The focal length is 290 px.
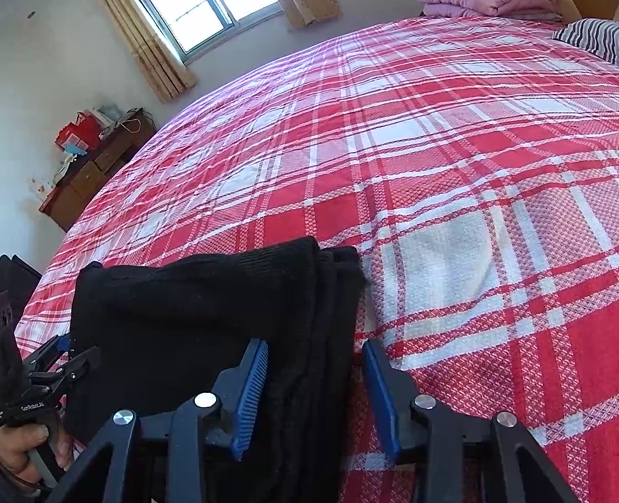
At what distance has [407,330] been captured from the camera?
101 millimetres

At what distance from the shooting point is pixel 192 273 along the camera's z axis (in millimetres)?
147

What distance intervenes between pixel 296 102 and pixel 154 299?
377 mm

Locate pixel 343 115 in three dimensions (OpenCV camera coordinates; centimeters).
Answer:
(3.9, -15.7, 30.1)

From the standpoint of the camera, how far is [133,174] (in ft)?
2.15

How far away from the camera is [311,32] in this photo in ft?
5.33

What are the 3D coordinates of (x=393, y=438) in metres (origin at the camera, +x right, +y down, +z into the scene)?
(0.022, 0.047, 0.059)

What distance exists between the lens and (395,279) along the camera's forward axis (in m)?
0.12

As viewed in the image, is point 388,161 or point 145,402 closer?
point 145,402

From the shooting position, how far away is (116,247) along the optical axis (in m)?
0.36

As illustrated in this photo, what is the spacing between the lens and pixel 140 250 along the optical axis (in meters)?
0.31

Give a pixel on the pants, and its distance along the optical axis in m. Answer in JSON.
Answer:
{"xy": [200, 324], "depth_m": 0.135}

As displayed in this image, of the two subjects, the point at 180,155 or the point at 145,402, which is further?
the point at 180,155

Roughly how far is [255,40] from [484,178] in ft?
7.52

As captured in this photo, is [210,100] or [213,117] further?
[210,100]

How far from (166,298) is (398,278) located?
0.407 feet

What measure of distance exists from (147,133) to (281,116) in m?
2.43

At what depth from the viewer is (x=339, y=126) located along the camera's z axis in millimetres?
284
